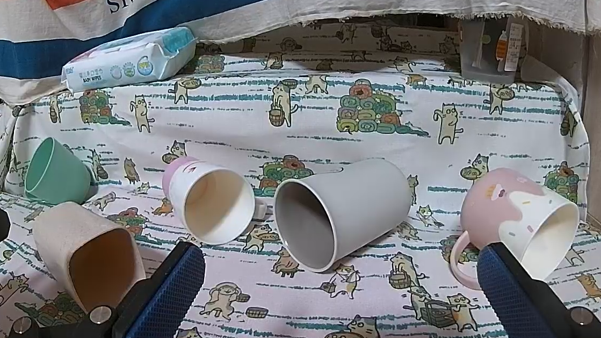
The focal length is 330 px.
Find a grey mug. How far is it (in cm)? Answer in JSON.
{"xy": [342, 216], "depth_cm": 25.2}
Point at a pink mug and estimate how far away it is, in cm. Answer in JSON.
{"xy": [519, 221], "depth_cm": 23.1}
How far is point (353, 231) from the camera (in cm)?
26.0
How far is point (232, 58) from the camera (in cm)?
47.1
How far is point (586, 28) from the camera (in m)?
0.306
